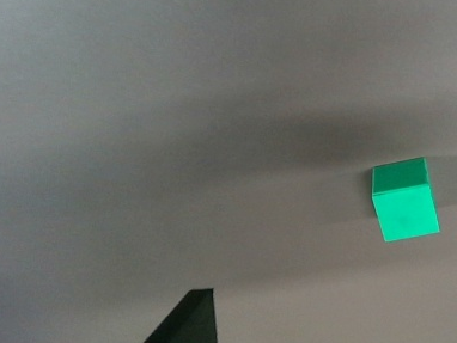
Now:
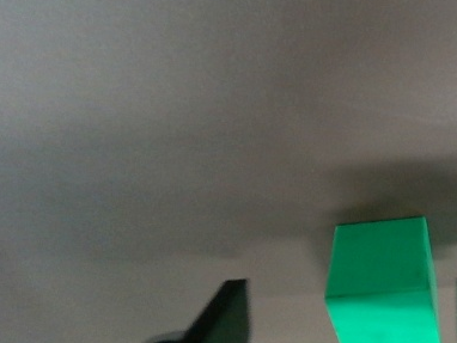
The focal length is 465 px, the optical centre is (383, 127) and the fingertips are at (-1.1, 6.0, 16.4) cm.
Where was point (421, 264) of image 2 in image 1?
[424, 176]
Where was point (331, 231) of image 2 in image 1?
[371, 170]
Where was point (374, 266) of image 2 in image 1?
[397, 180]
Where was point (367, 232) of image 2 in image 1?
[392, 166]
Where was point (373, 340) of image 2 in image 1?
[400, 223]
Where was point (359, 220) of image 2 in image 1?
[386, 162]
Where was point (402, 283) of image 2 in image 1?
[414, 184]
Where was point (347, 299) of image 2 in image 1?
[385, 192]
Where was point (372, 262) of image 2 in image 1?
[396, 178]
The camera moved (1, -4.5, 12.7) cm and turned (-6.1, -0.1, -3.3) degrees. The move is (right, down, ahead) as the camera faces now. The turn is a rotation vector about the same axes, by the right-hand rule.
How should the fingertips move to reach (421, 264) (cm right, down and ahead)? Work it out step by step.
In image 1: (424, 176)
Lens distortion: small
Without the rotation = (424, 176) rotated by (6.1, 0.1, 3.3) degrees = (423, 129)
Parallax in y = 129 - 264 = -135 px
Pixels from centre = 129 - 127 = 2 px
Depth = (focal length * move down - pixels from centre * move ahead) / parallax = (465 * (-4.5) - 2 * 12.7) / (-135) = (-2092.5 - 25.4) / (-135) = -2117.9 / (-135) = 15.7 cm
Right of the camera = (x - centre x) * depth / focal length = (421 - 383) * 15.7 / 465 = 1.3 cm
Down from the camera = (y - centre y) * depth / focal length = (264 - 127) * 15.7 / 465 = 4.6 cm
Offset = (right, down, depth) - fingertips = (1.3, 4.6, 15.7) - (-1.1, 6.0, 16.4) = (2.4, -1.4, -0.7) cm
Is that point where the fingertips would close? maybe
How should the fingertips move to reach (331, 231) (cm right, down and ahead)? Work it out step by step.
In image 1: (371, 170)
Lens distortion: small
Without the rotation = (371, 170) rotated by (6.1, 0.1, 3.3) degrees = (371, 120)
Parallax in y = 120 - 231 = -111 px
Pixels from centre = 120 - 127 = -7 px
Depth = (focal length * move down - pixels from centre * move ahead) / parallax = (465 * (-4.5) - (-7) * 12.7) / (-111) = (-2092.5 - (-88.9)) / (-111) = -2003.6 / (-111) = 18.1 cm
Right of the camera = (x - centre x) * depth / focal length = (331 - 383) * 18.1 / 465 = -2.0 cm
Down from the camera = (y - centre y) * depth / focal length = (231 - 127) * 18.1 / 465 = 4.0 cm
Offset = (right, down, depth) - fingertips = (-2.0, 4.0, 18.1) - (-1.1, 6.0, 16.4) = (-0.9, -2.0, 1.7) cm
Is that point where the fingertips would close? no
